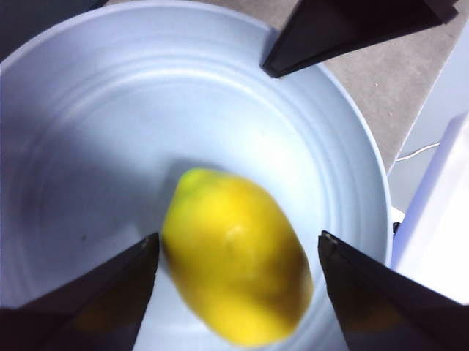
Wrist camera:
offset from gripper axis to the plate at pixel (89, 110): left: 3.5 in, up: 1.6 in
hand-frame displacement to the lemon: left: 0.1 in, down: 0.1 in, back: 0.4 in
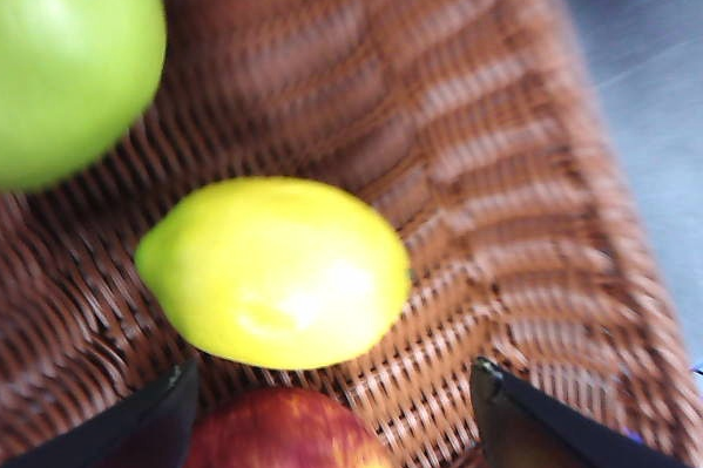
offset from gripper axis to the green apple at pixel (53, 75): left: 2.5 in, up: 2.8 in
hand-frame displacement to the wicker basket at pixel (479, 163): right: 2.0 in, up: 1.6 in, forward: 3.0 in
